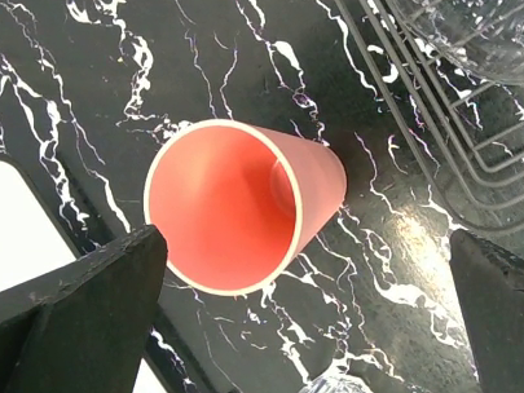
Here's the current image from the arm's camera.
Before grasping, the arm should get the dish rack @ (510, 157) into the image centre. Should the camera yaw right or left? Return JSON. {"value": "right"}
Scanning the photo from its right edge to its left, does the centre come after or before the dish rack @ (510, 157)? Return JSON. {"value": "after"}
